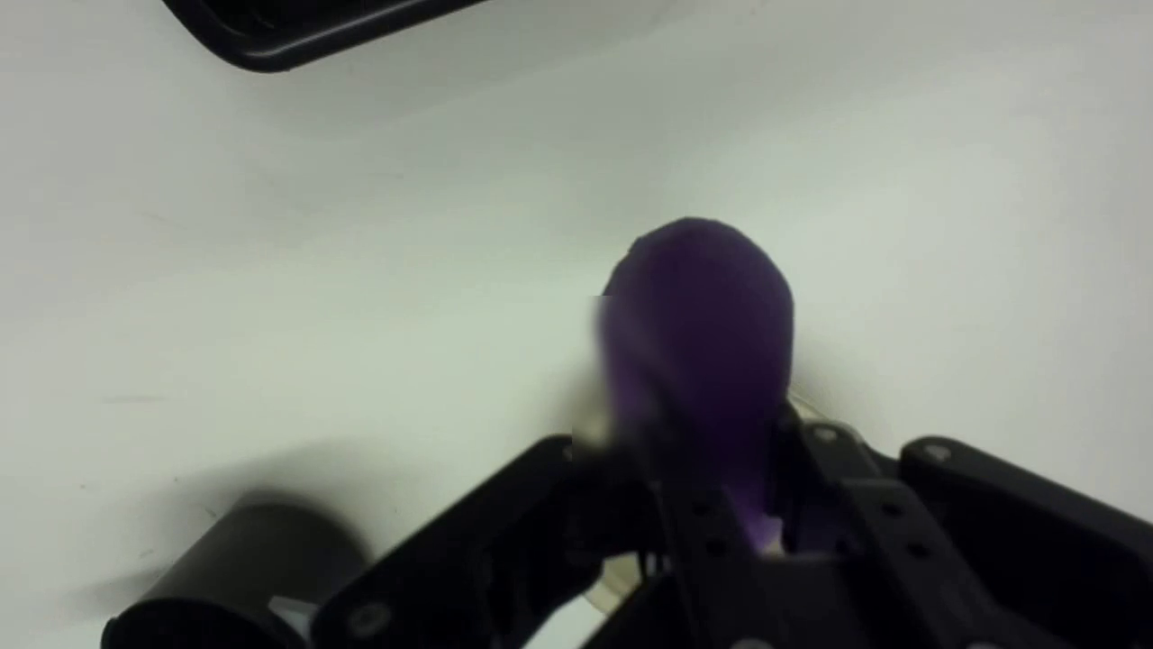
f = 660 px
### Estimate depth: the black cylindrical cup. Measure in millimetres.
318 mm

